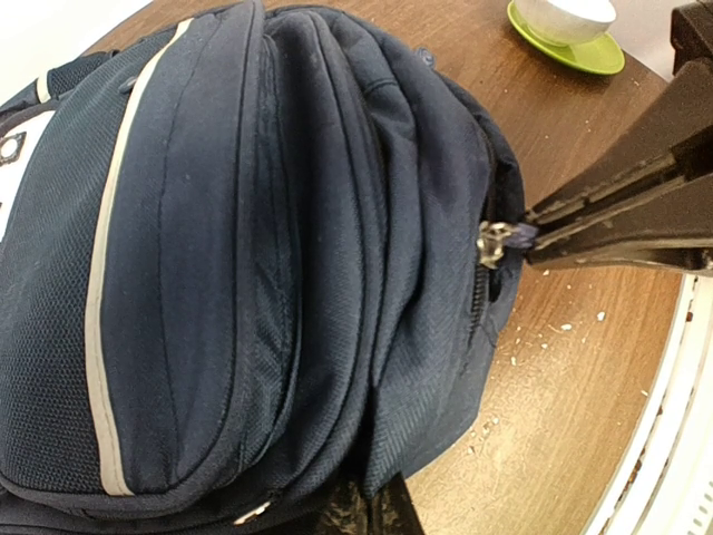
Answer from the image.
Operator: the camera and the surface at column 256, row 476 more than 4.8 centimeters apart?
Robot: Yep.
Operator: the camera and the white cup at pixel column 563, row 28 more than 61 centimeters apart?
Robot: Nope.
Operator: the camera and the surface at column 543, row 405 more than 10 centimeters apart?
Robot: Yep.
Operator: the camera and the surface at column 223, row 190 more than 20 centimeters apart?
Robot: Nope.
Operator: the camera and the surface at column 510, row 366 more than 39 centimeters apart?
Robot: Nope.
